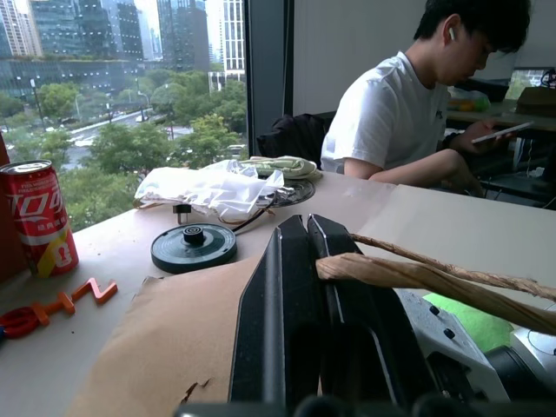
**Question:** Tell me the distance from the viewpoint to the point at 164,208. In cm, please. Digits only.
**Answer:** 55.3

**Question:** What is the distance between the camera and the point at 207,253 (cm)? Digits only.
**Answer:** 42.2

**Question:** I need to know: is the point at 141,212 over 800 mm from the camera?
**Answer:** no

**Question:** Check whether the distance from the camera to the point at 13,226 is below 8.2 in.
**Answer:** no

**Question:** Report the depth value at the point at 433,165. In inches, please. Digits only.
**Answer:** 33.5

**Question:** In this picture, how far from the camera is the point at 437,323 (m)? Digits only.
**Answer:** 0.172

